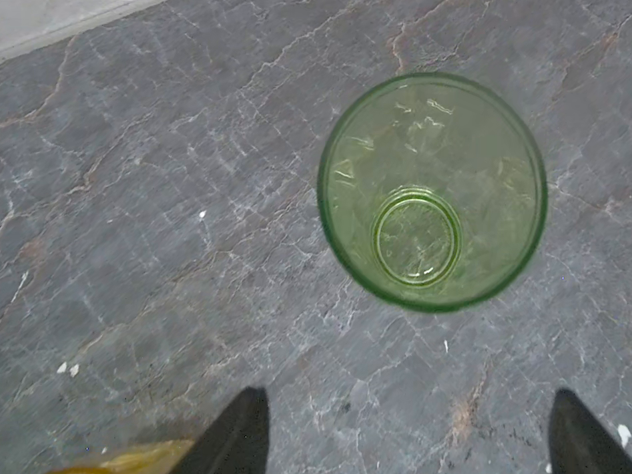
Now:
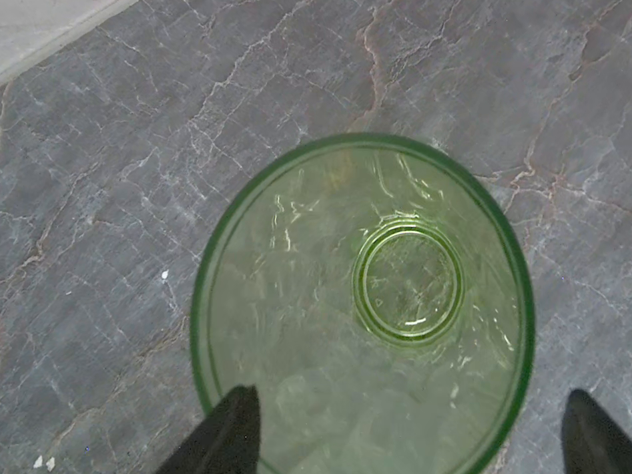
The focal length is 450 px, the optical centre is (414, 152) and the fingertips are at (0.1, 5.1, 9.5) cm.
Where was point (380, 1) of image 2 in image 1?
[408, 19]
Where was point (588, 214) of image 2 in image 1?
[559, 203]
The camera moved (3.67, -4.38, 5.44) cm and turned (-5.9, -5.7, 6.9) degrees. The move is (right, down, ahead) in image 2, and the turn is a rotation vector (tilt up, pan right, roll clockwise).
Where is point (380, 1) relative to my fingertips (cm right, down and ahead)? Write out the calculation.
Same point in image 1: (408, 19)
Lens distortion: small
Corrected for the turn = (408, 19) rotated by (5.9, 5.7, -6.9) degrees = (434, -34)
Disparity in x = 434 - 380 = 54 px
Pixels from centre = 434 - 414 = 20 px
Depth = (focal length * move right - pixels from centre * move ahead) / disparity = (450 * 3.67 - 20 * 5.44) / 54 = (1651.5 - 108.8) / 54 = 1542.7 / 54 = 28.6 cm
Right of the camera: about -2.1 cm
Down from the camera: about -8.9 cm
From the fingertips = (right, down, depth) - fingertips = (-2.1, -8.9, 28.6) - (0.1, 5.1, 9.5) = (-2.2, -14.0, 19.1) cm
Between the fingers? no
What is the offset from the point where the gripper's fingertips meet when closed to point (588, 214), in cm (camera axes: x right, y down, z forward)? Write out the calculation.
Same point in image 1: (559, 203)
Lens distortion: small
Corrected for the turn = (559, 203) rotated by (5.9, 5.7, -6.9) degrees = (612, 136)
Disparity in y = 136 - 214 = -78 px
Pixels from centre = 136 - 152 = -16 px
Depth = (focal length * move down - pixels from centre * move ahead) / disparity = (450 * (-4.38) - (-16) * 5.44) / (-78) = (-1971 - (-87.04)) / (-78) = -1883.96 / (-78) = 24.2 cm
Right of the camera: about 9.4 cm
Down from the camera: about 3.1 cm
From the fingertips = (right, down, depth) - fingertips = (9.4, 3.1, 24.2) - (0.1, 5.1, 9.5) = (9.3, -2.0, 14.7) cm
Between the fingers? no
